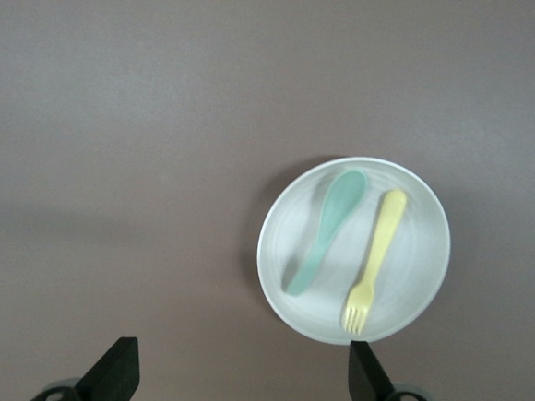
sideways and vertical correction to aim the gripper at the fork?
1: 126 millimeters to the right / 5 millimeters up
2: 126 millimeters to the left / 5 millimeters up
1: 126 millimeters to the right / 5 millimeters up
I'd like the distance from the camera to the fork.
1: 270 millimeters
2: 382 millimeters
2: 382 millimeters
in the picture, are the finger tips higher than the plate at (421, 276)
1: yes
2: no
2: no
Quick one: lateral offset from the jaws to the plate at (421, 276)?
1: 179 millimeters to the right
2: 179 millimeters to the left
1: 179 millimeters to the right
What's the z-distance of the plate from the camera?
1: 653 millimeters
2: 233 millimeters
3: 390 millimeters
3: 390 millimeters
